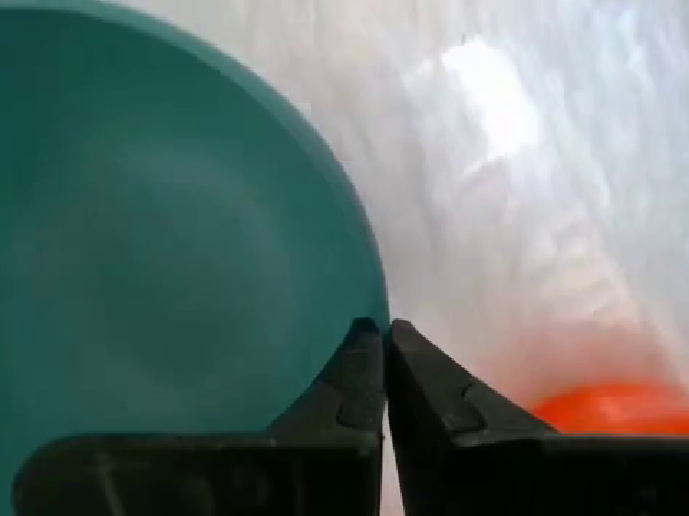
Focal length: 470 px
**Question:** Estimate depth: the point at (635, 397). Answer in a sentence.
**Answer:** I'd say 19.0 cm.

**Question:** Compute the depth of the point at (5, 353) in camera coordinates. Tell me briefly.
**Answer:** Estimated at 14.0 cm.

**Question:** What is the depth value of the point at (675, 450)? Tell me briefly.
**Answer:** Close to 3.5 cm.

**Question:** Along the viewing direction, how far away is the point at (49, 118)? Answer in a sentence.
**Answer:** The depth is 12.4 cm.

